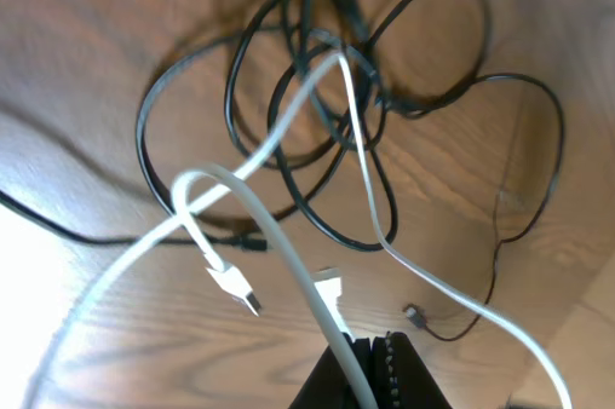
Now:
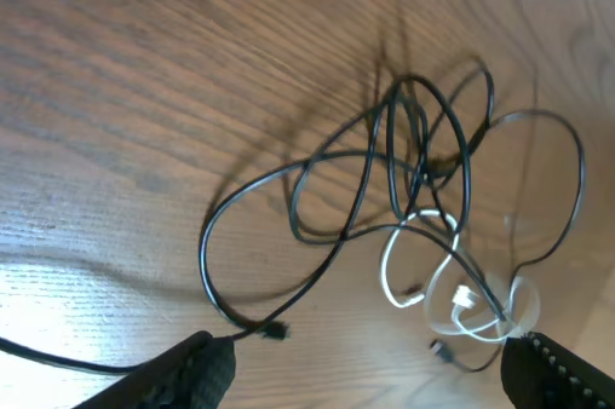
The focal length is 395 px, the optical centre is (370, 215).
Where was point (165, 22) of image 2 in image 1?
out of view
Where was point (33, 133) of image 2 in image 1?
out of view
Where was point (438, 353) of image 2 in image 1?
[411, 319]
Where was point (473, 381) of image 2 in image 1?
[443, 353]
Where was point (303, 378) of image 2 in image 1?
[270, 309]
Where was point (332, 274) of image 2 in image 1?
[315, 205]
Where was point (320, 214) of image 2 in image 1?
[310, 137]
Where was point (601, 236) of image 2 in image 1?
[592, 236]
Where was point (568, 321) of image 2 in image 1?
[546, 316]
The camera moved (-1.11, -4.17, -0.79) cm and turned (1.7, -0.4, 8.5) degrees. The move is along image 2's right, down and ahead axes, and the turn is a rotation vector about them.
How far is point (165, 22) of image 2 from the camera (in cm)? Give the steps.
Match in image 1: out of view, so can't triangulate
Depth by eye ≈ 19.7 cm
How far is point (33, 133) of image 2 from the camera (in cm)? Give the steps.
Match in image 1: out of view, so can't triangulate
Depth by eye ≈ 18.1 cm
